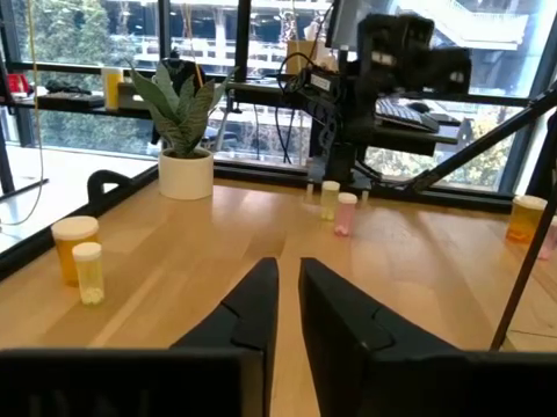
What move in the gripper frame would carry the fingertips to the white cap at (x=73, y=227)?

Left by 20.4cm, then down by 9.7cm, then forward by 27.2cm

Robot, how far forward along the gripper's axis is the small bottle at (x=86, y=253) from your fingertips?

23.2cm

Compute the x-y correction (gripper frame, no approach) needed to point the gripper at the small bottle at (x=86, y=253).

Left by 17.5cm, then down by 10.7cm

